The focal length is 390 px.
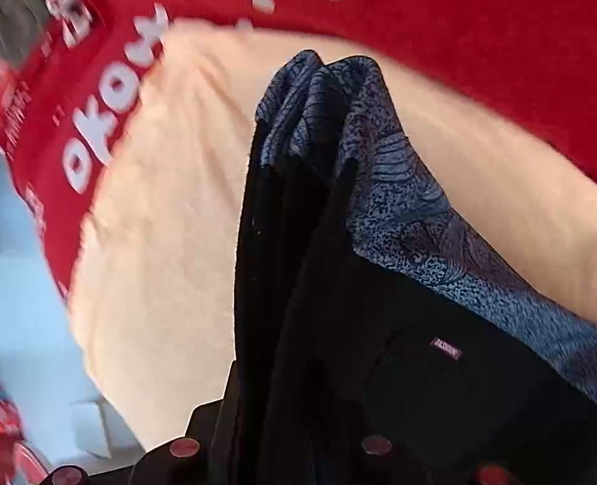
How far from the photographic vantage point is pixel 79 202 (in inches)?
19.99

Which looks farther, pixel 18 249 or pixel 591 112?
pixel 18 249

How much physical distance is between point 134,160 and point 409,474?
1.440ft

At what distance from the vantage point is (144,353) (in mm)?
376

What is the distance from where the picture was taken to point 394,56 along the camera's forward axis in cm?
23.6

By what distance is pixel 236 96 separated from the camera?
13.98 inches

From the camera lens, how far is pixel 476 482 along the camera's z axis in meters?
0.063

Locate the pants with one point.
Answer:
(286, 286)

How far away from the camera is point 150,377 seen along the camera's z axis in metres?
0.370

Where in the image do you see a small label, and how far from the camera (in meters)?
(447, 350), 0.200 meters

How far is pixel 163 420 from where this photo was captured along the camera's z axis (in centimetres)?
35.8

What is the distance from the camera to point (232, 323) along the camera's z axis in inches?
12.72

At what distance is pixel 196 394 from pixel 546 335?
297 millimetres

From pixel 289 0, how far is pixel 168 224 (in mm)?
241

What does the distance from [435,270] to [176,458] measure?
0.158 metres

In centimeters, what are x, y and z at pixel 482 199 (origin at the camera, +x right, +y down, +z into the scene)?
(12.4, -3.1, 24.1)

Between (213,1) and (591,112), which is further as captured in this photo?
(213,1)

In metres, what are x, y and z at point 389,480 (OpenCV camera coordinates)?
(0.019, 0.048, 0.067)

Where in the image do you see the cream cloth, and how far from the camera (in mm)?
(185,173), 373 mm

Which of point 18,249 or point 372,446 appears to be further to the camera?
point 18,249
